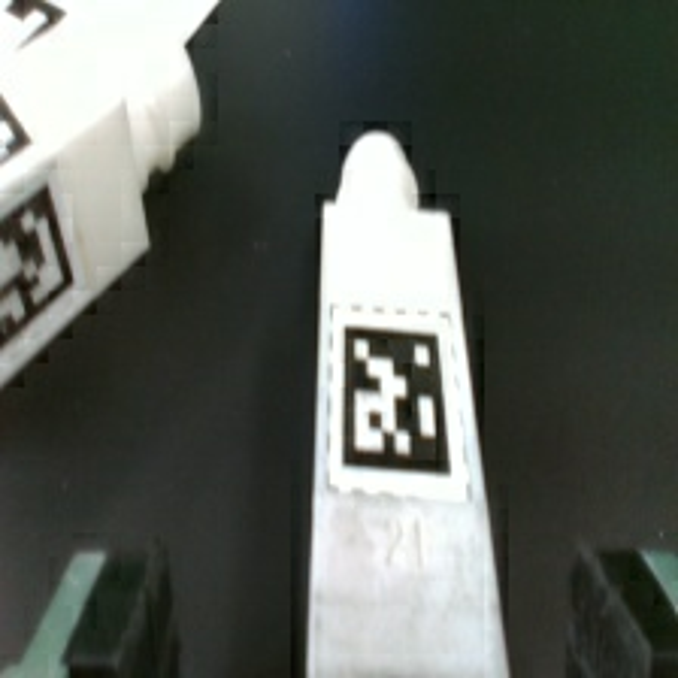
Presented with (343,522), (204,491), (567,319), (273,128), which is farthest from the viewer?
(273,128)

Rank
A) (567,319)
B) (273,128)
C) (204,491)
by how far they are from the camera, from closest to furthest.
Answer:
(204,491)
(567,319)
(273,128)

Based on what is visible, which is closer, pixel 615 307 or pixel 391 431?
pixel 391 431

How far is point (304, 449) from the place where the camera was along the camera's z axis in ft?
0.395

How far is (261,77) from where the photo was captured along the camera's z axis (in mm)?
185

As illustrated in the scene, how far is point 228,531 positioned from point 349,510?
42mm

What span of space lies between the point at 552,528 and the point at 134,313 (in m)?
0.115

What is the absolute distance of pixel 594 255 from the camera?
0.155 meters

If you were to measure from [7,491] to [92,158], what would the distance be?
4.9 centimetres

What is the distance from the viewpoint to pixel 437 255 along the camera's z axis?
107 mm

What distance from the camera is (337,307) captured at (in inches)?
3.91

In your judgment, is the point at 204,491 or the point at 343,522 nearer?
the point at 343,522

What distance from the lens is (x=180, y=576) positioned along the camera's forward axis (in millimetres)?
106

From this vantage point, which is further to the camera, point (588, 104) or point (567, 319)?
point (588, 104)

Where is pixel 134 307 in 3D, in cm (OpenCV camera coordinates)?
(-5.9, -0.4, 13.6)

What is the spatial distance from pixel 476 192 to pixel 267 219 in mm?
71

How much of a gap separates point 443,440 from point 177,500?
6.4 cm

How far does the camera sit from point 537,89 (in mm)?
192

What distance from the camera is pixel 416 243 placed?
0.108 meters

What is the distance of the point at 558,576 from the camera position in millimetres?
111

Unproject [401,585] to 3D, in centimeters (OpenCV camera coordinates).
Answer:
(0.9, 2.2, 7.5)

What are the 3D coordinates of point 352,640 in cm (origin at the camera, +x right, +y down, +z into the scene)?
(0.1, 2.6, 7.1)

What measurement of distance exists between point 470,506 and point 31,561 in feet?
0.307
